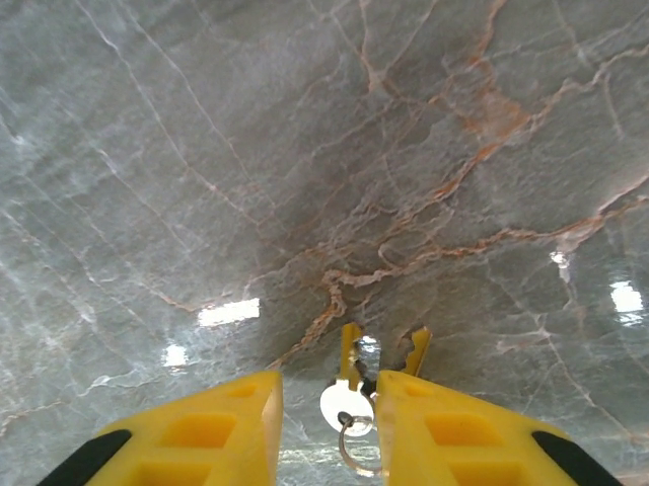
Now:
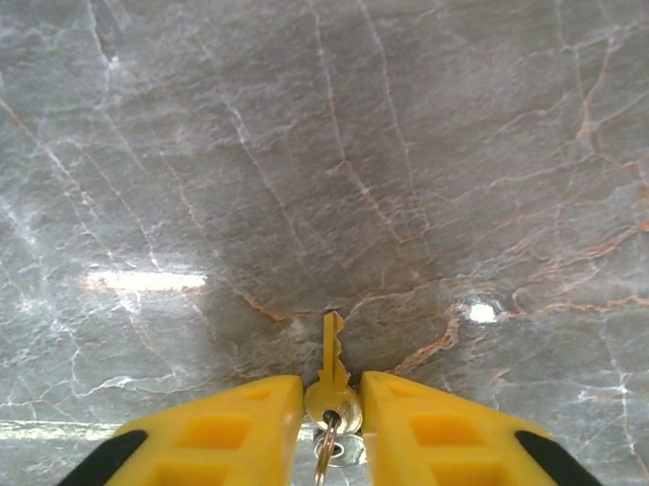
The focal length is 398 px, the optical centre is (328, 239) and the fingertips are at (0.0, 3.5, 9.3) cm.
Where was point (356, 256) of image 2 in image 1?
[228, 245]
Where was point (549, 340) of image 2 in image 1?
[436, 292]
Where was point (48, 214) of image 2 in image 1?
[18, 258]
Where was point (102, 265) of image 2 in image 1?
[61, 289]
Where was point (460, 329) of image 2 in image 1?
[344, 295]
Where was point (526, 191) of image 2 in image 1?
[347, 152]
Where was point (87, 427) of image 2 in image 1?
[94, 422]
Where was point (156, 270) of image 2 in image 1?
[95, 286]
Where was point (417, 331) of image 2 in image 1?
[305, 303]
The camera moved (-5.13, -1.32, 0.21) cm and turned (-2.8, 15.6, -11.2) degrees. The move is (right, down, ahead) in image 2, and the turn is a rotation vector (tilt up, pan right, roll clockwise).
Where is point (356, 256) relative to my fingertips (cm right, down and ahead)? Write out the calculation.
In image 1: (228, 245)
Lens distortion: small
Without the rotation = (228, 245) rotated by (2.8, -15.6, 11.2) degrees = (104, 192)
Shift in x = 104 − 356 = -252 px
Pixels from centre = 104 − 328 = -224 px
Depth = (focal length × move right − pixels from centre × move ahead) ÷ shift = (398 × (-5.13) − (-224) × 0.21) ÷ (-252) = (-2041.74 − (-47.04)) ÷ (-252) = -1994.7 ÷ (-252) = 7.9 cm
Right of the camera = (x − centre x) × depth ÷ focal length = (356 − 328) × 7.9 ÷ 398 = 0.6 cm
Down from the camera = (y − centre y) × depth ÷ focal length = (256 − 239) × 7.9 ÷ 398 = 0.3 cm
Offset = (right, down, depth) − fingertips = (0.6, 0.3, 7.9) − (0.0, 3.5, 9.3) = (0.6, -3.2, -1.4) cm
Between the fingers? no
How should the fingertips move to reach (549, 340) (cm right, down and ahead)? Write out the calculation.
In image 1: (436, 292)
Lens distortion: small
Without the rotation = (436, 292) rotated by (2.8, -15.6, 11.2) degrees = (316, 280)
Shift in x = 316 − 549 = -233 px
Pixels from centre = 316 − 328 = -12 px
Depth = (focal length × move right − pixels from centre × move ahead) ÷ shift = (398 × (-5.13) − (-12) × 0.21) ÷ (-233) = (-2041.74 − (-2.52)) ÷ (-233) = -2039.22 ÷ (-233) = 8.8 cm
Right of the camera = (x − centre x) × depth ÷ focal length = (549 − 328) × 8.8 ÷ 398 = 4.9 cm
Down from the camera = (y − centre y) × depth ÷ focal length = (340 − 239) × 8.8 ÷ 398 = 2.2 cm
Offset = (right, down, depth) − fingertips = (4.9, 2.2, 8.8) − (0.0, 3.5, 9.3) = (4.9, -1.3, -0.5) cm
Between the fingers? maybe
